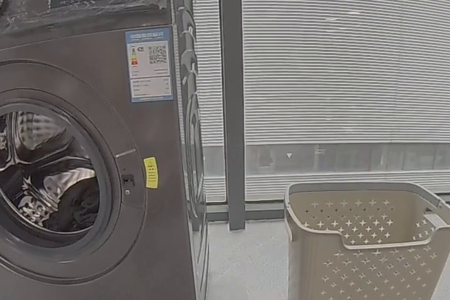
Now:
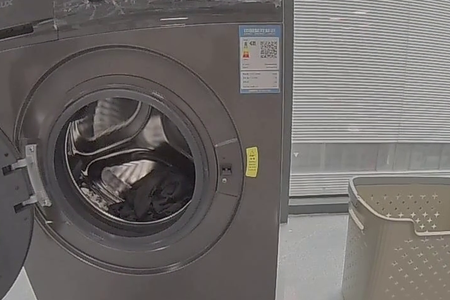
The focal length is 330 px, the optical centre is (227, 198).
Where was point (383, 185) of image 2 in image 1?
[324, 192]
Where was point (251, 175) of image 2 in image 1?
[152, 187]
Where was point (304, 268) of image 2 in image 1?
[252, 277]
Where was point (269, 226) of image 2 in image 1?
[179, 237]
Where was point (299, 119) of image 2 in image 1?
[255, 121]
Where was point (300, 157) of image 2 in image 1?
[259, 161]
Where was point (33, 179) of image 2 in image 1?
out of view
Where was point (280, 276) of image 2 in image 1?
[227, 286]
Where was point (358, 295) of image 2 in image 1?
out of view
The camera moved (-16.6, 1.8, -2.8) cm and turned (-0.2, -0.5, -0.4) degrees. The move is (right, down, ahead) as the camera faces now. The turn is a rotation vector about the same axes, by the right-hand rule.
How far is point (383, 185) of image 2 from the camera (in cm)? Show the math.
Match in image 1: (324, 192)
Lens distortion: too large to triangulate
Depth ≈ 85.9 cm
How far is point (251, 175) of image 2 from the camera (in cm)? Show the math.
Match in image 1: (152, 187)
Lens distortion: small
With the camera's turn undone = (152, 187) rotated by (0.2, 0.5, 0.4) degrees = (155, 185)
Parallax in x = 155 - 251 = -96 px
Pixels from centre = 155 - 227 = -72 px
Depth = (focal length * move right - pixels from centre * move ahead) / parallax = (330 * (-16.6) - (-72) * (-2.8)) / (-96) = (-5478 - 201.6) / (-96) = -5679.6 / (-96) = 59.2 cm
